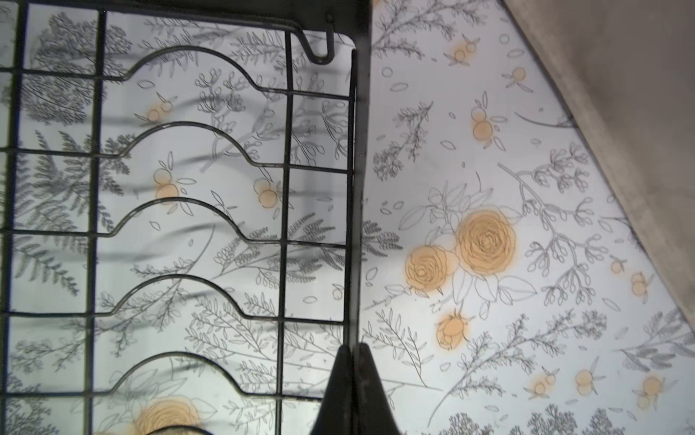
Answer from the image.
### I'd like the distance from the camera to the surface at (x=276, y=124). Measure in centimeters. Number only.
14.6

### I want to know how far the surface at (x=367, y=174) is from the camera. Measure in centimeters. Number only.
15.0

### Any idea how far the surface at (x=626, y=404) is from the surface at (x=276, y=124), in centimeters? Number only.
28.0

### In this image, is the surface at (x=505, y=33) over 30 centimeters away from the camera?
no

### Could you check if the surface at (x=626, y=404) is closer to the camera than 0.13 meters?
no

